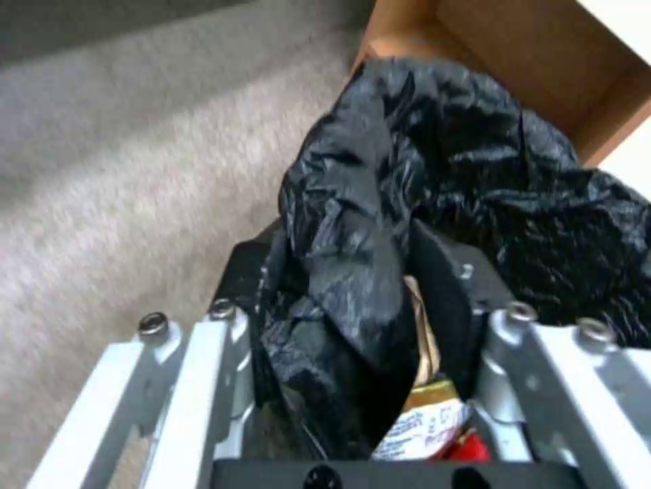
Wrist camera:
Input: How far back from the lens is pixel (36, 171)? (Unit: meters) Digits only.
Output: 0.375
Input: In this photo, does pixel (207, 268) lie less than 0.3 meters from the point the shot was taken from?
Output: No
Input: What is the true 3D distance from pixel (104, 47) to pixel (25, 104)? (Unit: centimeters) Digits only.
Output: 12.9
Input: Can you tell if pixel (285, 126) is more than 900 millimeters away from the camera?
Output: No
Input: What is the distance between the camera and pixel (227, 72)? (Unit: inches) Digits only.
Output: 21.9
